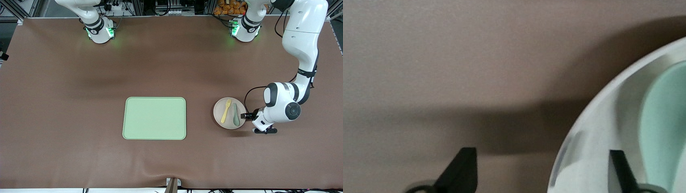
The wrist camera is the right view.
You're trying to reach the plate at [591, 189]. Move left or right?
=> Right.
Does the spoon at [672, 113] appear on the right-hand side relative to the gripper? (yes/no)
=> Yes.
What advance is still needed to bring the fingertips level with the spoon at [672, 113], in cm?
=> 0.8cm.
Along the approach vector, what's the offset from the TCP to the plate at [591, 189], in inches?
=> 0.8in.
